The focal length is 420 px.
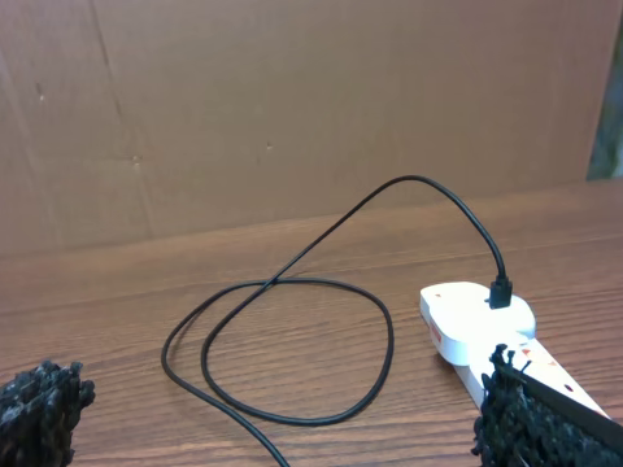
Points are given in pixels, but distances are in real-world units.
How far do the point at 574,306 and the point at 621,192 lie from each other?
317 millimetres

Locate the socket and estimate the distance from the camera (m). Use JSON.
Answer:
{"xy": [483, 326], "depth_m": 0.302}

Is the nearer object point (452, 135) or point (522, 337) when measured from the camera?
point (522, 337)

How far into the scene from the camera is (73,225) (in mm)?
610

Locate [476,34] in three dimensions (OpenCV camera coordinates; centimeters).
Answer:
(21.5, -26.0, 56.0)

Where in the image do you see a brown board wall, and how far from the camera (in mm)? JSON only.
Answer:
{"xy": [264, 118], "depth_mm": 578}

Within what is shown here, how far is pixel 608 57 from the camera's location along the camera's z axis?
589 millimetres

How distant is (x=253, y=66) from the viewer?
548mm

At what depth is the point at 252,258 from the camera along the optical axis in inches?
21.22

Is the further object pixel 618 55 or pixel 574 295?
pixel 618 55

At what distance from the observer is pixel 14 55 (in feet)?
1.67

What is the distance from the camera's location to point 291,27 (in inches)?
20.99

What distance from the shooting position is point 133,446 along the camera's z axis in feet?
0.97

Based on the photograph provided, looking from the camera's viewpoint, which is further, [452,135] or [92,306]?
[452,135]

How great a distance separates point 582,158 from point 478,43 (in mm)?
247

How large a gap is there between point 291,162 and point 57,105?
32.5 cm

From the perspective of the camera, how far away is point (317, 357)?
0.37 metres

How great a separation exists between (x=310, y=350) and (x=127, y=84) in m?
0.42

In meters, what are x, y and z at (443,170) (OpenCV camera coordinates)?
(0.194, -0.093, 0.636)
